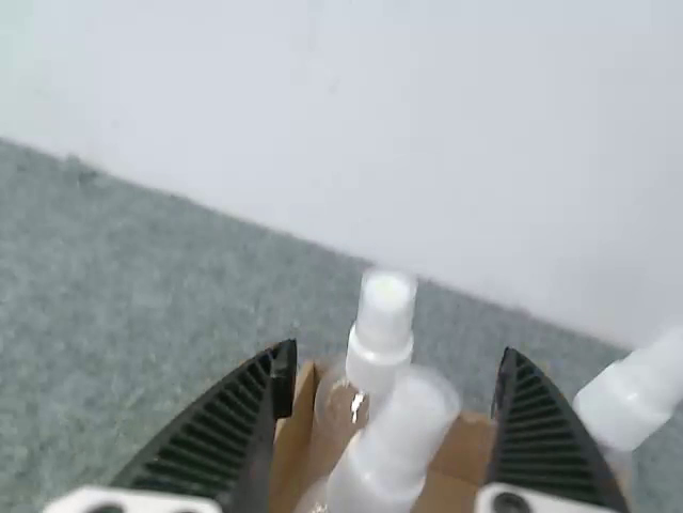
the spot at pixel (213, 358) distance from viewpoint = 36.6cm
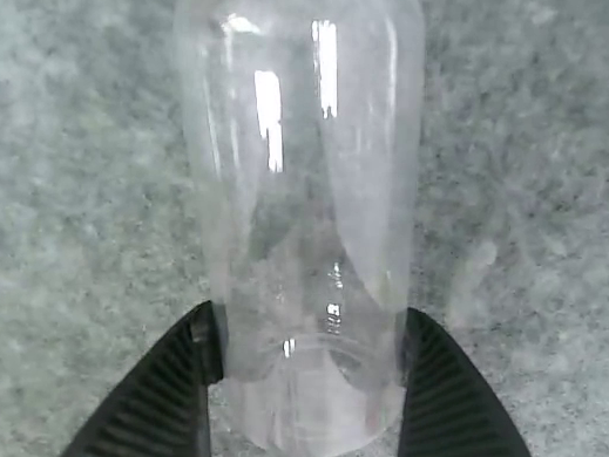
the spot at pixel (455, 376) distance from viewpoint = 10.4cm
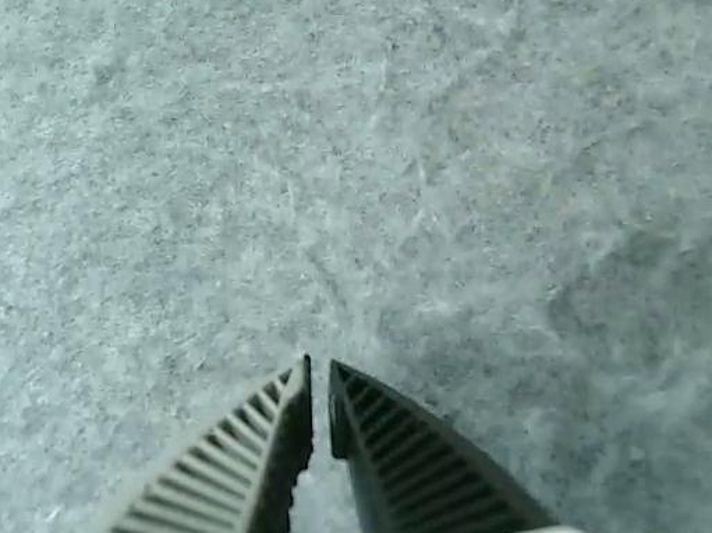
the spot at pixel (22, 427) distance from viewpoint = 18.0cm
